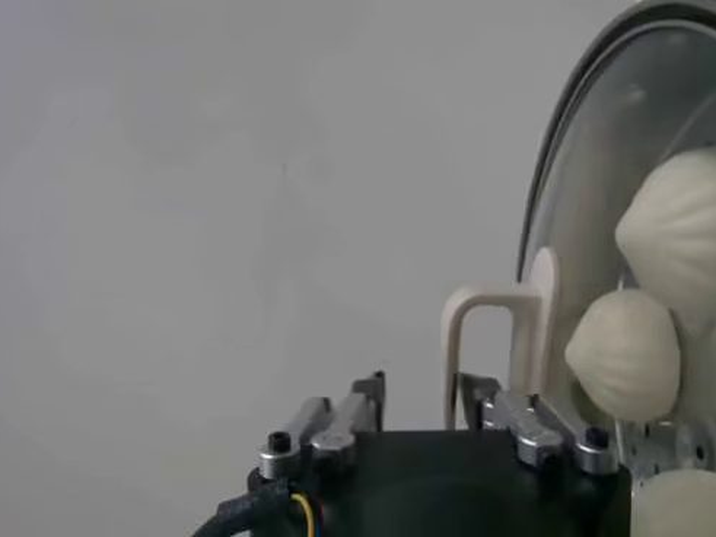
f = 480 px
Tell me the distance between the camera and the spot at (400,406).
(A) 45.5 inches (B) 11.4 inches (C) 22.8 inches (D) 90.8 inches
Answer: (C) 22.8 inches
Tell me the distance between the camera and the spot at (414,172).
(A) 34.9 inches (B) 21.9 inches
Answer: (B) 21.9 inches
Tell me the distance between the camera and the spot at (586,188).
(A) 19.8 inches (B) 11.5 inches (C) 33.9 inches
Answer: (B) 11.5 inches
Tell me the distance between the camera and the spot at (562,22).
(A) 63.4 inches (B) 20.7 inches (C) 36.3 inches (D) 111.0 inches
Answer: (B) 20.7 inches
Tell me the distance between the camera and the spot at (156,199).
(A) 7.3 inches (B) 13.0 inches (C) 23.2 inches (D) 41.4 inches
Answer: (C) 23.2 inches
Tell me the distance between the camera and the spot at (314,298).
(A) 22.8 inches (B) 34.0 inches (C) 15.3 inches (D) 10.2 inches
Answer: (A) 22.8 inches
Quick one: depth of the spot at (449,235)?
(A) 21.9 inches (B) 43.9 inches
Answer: (A) 21.9 inches
